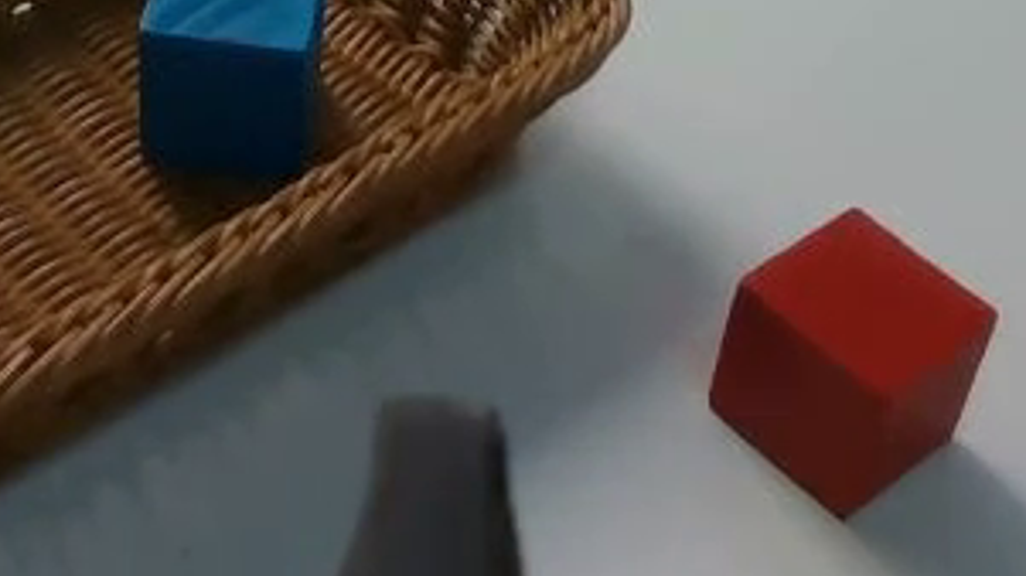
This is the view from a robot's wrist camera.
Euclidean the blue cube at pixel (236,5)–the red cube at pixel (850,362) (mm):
198
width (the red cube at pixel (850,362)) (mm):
73
